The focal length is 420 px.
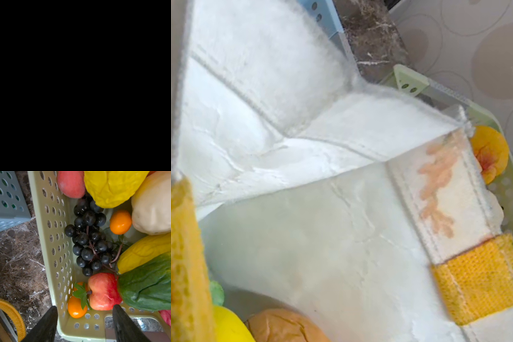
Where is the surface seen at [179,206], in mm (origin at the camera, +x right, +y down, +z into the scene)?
(-31, 6, 77)

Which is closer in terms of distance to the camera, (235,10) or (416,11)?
(235,10)

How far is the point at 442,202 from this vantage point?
0.723ft

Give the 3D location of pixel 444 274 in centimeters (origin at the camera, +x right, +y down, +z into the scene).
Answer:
(4.6, 4.9, 23.6)

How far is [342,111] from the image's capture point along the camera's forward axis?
0.158m

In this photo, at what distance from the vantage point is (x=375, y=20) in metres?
0.766

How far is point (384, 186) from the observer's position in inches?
8.69

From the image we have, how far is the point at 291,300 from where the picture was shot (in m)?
0.259

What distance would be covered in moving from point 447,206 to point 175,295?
0.166 metres

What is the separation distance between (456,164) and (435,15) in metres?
0.691

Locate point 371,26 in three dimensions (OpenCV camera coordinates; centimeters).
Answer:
(3.4, -21.1, 74.0)

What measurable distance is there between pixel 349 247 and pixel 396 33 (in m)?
0.616

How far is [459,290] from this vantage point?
0.237 m

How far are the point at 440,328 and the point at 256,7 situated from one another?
19.1 cm

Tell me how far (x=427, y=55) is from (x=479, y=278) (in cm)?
67.2

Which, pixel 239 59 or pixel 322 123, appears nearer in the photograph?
pixel 239 59

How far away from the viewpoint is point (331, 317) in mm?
256

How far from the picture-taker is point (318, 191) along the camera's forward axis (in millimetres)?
231

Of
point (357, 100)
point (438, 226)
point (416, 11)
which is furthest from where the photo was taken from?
point (416, 11)

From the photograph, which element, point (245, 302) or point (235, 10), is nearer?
point (235, 10)

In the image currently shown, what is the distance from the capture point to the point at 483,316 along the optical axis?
0.792 ft

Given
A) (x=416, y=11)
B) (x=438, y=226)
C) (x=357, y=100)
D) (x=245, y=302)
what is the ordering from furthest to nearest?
(x=416, y=11) > (x=245, y=302) > (x=438, y=226) > (x=357, y=100)

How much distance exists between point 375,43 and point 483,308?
545 millimetres
